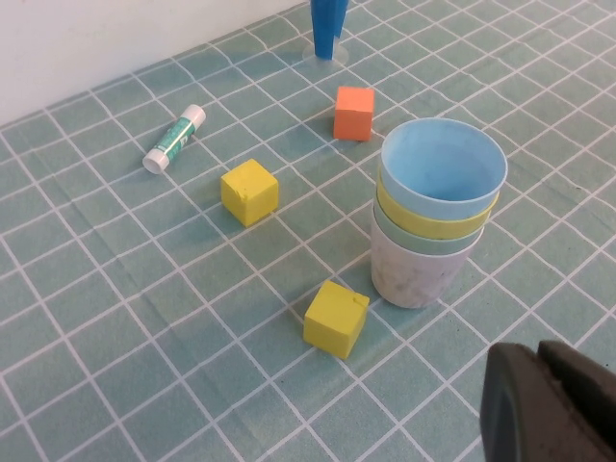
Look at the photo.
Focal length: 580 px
[request] Between the surface at (122, 170) and the yellow cup located at (423, 218), which is further from where the shot was taken?
[reply] The surface at (122, 170).
[request] How much distance separates the camera from the light blue cup located at (443, 172)?
[reply] 393 mm.
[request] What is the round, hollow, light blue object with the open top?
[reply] It is a cup, nested inside other cups.
[request] What depth would a depth sensor at the camera report for the pale green cup located at (408, 241)?
[reply] 374 mm.
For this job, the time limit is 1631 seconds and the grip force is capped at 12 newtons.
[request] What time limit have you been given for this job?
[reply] The time limit is 1631 seconds.
[request] How far is the surface at (535, 376) from me, looking through this camera?
[reply] 97 mm.
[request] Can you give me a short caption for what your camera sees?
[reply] Nested colourful cups and small blocks sit on a grey tiled surface.
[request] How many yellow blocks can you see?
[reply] I can see two yellow blocks.
